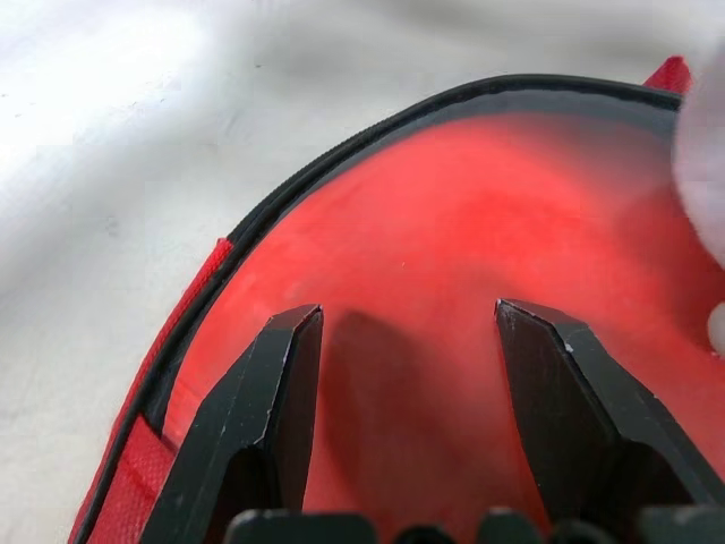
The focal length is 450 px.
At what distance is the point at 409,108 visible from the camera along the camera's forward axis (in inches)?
6.07

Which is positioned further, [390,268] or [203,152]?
[203,152]

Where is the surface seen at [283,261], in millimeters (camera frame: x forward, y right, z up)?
(122, -20, 3)

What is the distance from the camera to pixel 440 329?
0.11 metres

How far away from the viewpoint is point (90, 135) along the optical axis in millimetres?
172

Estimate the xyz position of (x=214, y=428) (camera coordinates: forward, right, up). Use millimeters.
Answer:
(62, -20, -22)

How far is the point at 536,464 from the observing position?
8.0cm

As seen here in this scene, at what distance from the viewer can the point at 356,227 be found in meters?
0.13

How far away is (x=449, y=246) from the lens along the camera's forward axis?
4.76 inches

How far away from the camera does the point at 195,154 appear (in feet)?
0.54

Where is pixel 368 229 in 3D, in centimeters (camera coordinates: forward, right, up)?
(12.5, 0.3, 1.2)

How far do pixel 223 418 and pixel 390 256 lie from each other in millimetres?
69

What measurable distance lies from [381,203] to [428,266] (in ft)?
0.08

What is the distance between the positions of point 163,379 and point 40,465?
0.140 ft

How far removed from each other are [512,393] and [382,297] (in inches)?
1.54

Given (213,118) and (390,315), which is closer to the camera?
(390,315)

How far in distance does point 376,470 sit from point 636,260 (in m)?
0.08

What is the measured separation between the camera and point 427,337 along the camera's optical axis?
4.32 inches

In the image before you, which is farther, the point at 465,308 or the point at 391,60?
the point at 391,60

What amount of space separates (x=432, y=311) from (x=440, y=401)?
0.90 inches

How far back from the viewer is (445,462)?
0.313 ft
